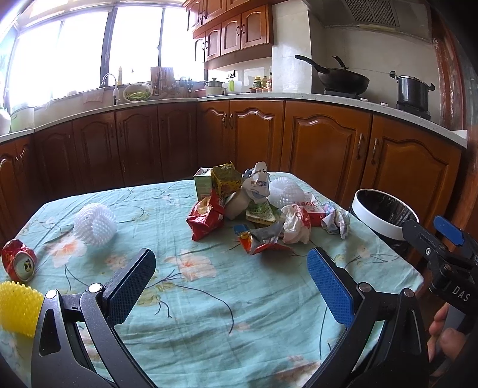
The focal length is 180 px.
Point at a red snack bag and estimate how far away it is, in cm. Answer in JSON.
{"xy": [205, 217], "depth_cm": 28.2}
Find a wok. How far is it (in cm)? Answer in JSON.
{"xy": [337, 80], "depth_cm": 69.4}
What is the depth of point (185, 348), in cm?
12.9
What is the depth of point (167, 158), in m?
1.482
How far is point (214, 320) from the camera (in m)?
0.162
